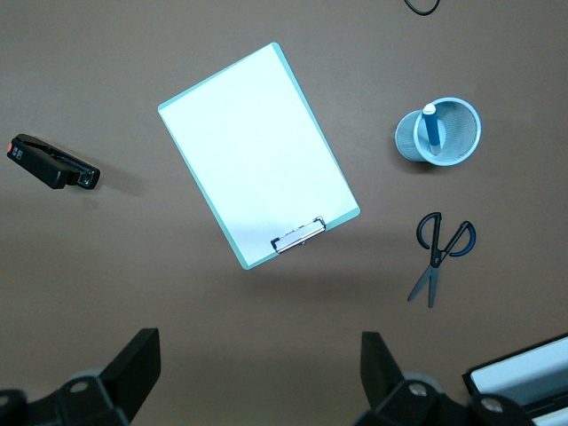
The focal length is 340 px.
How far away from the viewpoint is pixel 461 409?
0.10 meters

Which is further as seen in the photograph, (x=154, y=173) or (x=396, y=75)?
(x=154, y=173)

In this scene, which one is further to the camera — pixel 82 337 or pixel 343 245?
pixel 82 337

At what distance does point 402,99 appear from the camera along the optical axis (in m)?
0.55

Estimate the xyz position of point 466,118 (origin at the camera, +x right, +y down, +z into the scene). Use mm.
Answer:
(247, -132, 468)

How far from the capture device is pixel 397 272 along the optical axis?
583 mm

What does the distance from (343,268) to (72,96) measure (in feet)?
1.76

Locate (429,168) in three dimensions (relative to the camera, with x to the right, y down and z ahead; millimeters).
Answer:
(234, -76, 558)

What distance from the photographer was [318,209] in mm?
572

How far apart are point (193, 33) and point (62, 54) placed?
0.719ft

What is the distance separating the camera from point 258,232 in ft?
1.91

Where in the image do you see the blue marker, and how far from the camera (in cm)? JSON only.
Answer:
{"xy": [432, 132], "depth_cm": 48.5}

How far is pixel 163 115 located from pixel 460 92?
47.9 cm

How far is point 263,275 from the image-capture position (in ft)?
1.95

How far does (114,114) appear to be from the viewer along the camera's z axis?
566 millimetres

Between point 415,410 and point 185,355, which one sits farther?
point 185,355

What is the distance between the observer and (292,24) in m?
0.54

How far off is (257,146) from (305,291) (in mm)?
259
